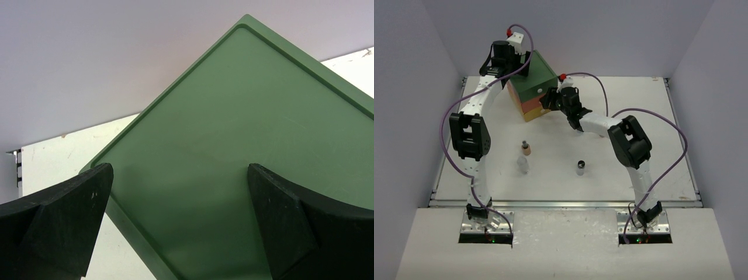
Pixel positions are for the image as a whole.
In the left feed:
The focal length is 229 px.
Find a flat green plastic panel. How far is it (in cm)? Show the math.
Position in the image: (234, 146)
Edge pixels: (146, 265), (344, 79)
Size in pixels = sqrt((344 - 146)^2 + (265 - 79)^2) = 272 px
Physical size: about 17.5 cm
Depth = focal length * physical size / size in pixels = 229 * 17.5 / 272 = 14.7 cm
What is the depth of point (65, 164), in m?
0.42
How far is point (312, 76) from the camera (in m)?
0.15
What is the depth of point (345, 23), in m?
0.30
